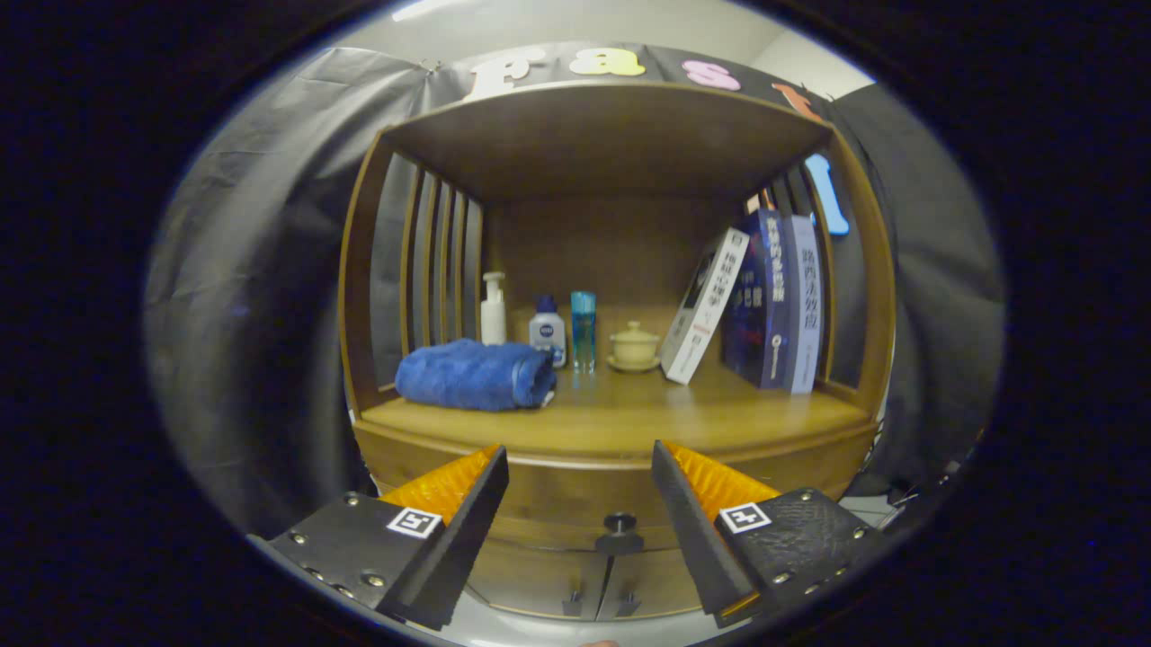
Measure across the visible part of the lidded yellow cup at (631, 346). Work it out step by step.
True size ≈ 7.2 cm
Edges: (613, 345), (659, 349)
Apparent size = sqrt((659 - 613)^2 + (349 - 345)^2) = 46 px
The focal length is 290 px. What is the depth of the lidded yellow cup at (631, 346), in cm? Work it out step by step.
Distance from the camera = focal length * true size / apparent size = 290 * 7.2 / 46 = 45.4 cm
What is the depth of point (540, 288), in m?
0.546
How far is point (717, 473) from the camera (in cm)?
10.5
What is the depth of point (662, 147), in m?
0.311
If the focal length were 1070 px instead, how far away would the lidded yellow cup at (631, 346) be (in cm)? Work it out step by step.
Distance from the camera = focal length * true size / apparent size = 1070 * 7.2 / 46 = 167.5 cm
